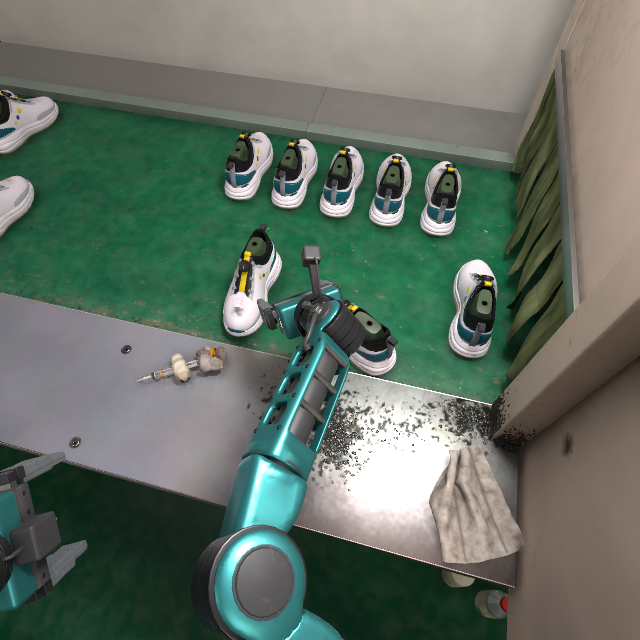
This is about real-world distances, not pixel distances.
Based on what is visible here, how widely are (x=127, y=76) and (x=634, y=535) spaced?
160.0 cm

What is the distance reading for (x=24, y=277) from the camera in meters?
0.967

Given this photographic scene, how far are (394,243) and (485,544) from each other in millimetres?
619

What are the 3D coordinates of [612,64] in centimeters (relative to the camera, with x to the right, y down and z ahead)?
(40.9, -35.7, 62.2)

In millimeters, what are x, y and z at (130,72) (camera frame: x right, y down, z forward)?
(-583, -762, 1372)

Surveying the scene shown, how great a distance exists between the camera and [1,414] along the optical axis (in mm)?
798

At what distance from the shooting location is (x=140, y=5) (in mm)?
1343

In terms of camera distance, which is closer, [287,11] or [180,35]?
[287,11]

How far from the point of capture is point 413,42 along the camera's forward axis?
4.061ft

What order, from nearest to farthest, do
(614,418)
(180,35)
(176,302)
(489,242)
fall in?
1. (614,418)
2. (176,302)
3. (489,242)
4. (180,35)

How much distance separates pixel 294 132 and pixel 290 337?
0.768 meters

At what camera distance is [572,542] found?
1.728ft

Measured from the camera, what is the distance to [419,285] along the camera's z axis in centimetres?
94.7

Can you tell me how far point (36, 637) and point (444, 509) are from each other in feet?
4.205

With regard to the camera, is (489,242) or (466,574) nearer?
(466,574)

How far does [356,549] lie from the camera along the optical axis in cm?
135.7

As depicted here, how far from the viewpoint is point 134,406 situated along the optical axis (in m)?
0.804

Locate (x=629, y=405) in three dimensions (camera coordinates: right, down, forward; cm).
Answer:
(32.7, 9.0, 47.1)

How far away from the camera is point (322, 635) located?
1.197 feet

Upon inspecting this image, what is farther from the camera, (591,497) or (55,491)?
(55,491)

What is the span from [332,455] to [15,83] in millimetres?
1425

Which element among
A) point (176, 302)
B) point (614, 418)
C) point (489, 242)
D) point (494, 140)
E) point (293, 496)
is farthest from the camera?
point (494, 140)

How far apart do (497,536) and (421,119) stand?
1045 mm
